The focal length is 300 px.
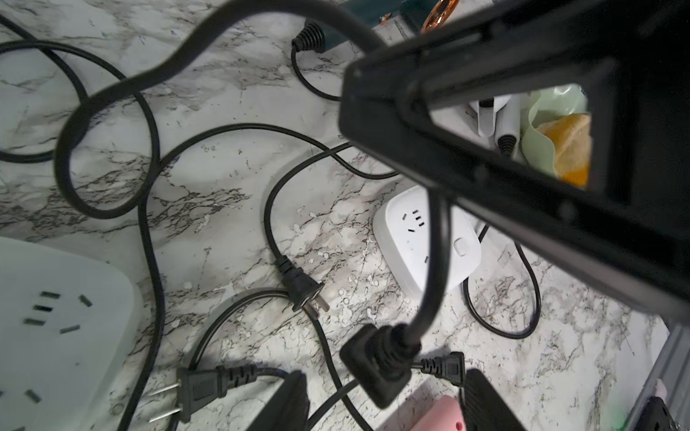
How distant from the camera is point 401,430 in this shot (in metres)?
0.234

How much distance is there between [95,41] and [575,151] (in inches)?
19.83

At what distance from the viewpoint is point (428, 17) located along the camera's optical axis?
14.77 inches

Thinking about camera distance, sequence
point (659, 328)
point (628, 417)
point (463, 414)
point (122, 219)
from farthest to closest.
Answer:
point (659, 328)
point (628, 417)
point (122, 219)
point (463, 414)

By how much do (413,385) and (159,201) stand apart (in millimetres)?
239

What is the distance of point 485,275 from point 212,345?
10.52 inches

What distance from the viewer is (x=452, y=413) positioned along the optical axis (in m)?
0.070

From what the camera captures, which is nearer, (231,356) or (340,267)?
(231,356)

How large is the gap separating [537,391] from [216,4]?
48.8 cm

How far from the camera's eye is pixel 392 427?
23.3 cm

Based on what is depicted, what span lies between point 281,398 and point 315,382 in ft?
0.528

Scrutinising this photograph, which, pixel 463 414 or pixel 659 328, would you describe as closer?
pixel 463 414

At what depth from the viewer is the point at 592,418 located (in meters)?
0.310

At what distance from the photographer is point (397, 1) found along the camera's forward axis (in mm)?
356

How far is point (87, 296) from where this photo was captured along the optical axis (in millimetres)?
174

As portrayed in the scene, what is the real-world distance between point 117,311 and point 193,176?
0.099 metres

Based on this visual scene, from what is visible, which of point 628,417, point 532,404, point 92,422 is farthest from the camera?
point 628,417

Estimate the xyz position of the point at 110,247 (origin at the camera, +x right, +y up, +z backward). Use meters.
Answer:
(-0.147, -0.019, -0.208)

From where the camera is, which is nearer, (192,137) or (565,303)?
(192,137)

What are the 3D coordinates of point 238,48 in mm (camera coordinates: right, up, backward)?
(-98, 146, -292)

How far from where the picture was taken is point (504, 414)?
2.54 inches

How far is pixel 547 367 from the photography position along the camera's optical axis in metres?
0.309

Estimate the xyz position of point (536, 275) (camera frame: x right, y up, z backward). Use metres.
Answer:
(0.243, -0.071, -0.349)
